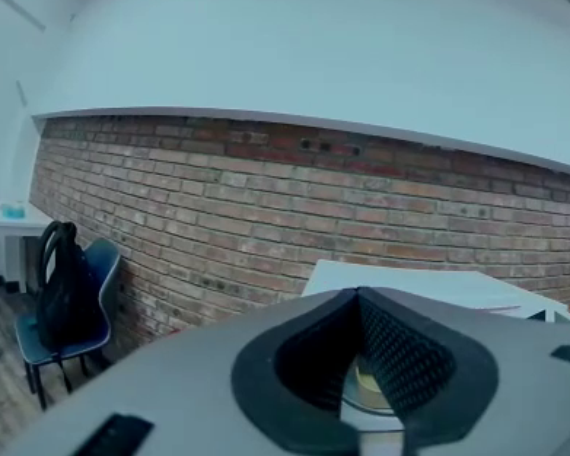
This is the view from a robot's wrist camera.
Operator: Please tell me the depth of the surface at (177, 120) as seen from the camera. A rough figure will do. Reply in plain English.
Robot: Maybe 97 centimeters.
Operator: Depth to the surface at (271, 130), please. A rough figure will do. Reply in plain English.
Robot: Somewhere near 85 centimeters.
Operator: which is deeper the surface at (365, 211) or the surface at (229, 306)
Reply in plain English.
Robot: The surface at (229, 306), I'd say.
